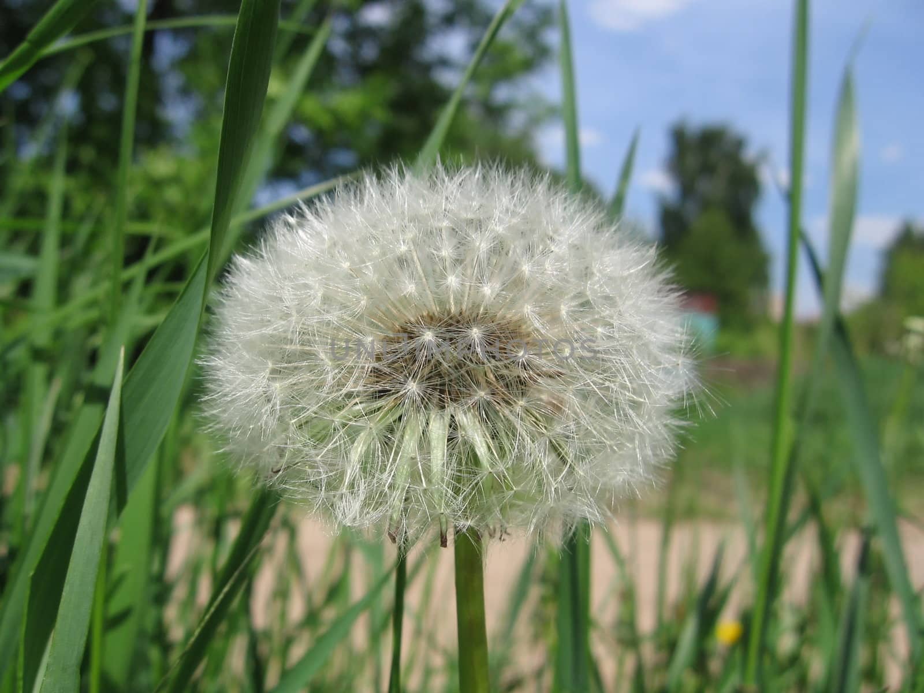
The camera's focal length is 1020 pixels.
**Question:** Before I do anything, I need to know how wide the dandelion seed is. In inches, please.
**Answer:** The dandelion seed: about 1.9 in.

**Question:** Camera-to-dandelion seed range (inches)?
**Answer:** The dandelion seed sits about 4.0 in away.

